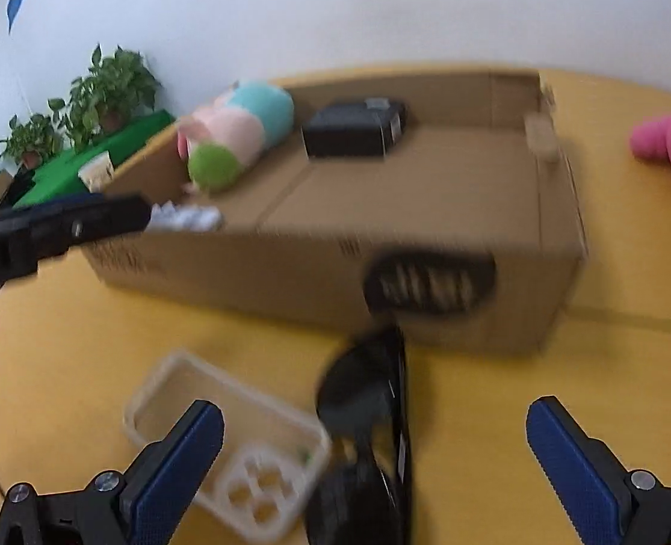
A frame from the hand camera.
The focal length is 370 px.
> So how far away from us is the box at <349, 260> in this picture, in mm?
around 171mm
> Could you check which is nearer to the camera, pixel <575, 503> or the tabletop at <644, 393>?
pixel <575, 503>
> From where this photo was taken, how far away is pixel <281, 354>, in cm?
around 22.6cm
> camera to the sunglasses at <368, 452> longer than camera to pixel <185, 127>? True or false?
false
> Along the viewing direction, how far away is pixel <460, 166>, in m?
around 0.340m
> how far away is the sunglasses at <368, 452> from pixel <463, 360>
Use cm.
around 7.8cm
